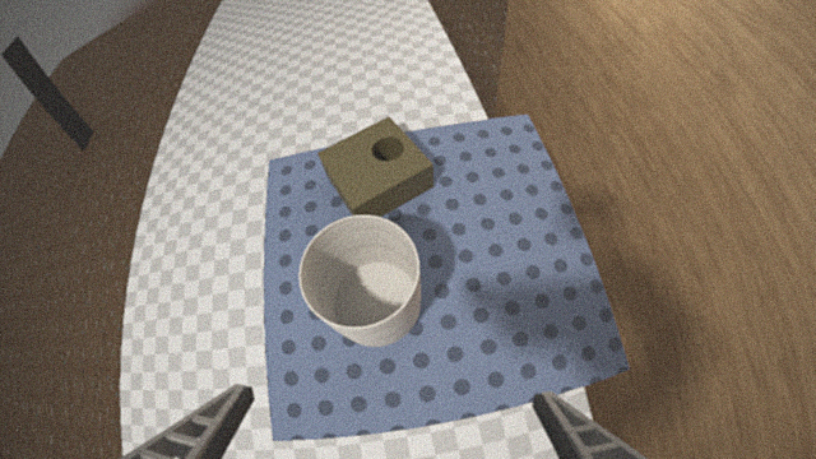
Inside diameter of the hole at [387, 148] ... 1.4 in
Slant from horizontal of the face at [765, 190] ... 90 deg
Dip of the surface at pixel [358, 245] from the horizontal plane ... 88 deg
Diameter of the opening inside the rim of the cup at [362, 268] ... 3.6 in
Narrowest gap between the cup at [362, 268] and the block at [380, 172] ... 1.6 in
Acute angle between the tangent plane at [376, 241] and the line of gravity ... 2 deg
